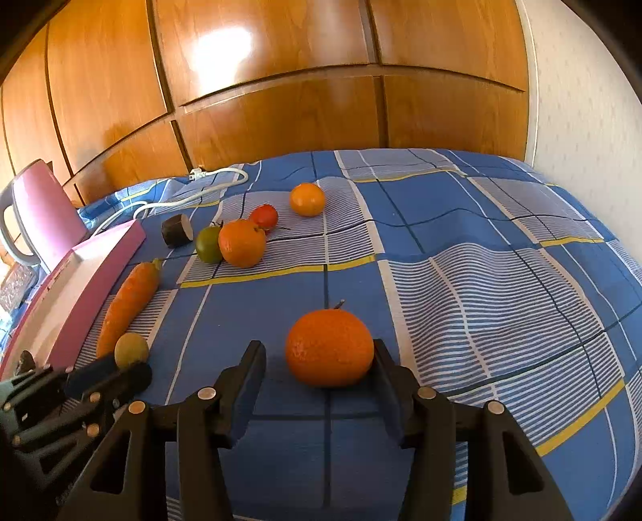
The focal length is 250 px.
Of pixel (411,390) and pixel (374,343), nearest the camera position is pixel (411,390).
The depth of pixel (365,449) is 8.4cm.
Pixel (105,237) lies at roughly 27.0cm from the camera.
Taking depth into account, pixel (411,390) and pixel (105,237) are 41.3cm apart.
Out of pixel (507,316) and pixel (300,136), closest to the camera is pixel (507,316).
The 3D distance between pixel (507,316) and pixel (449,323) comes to 4.6cm.
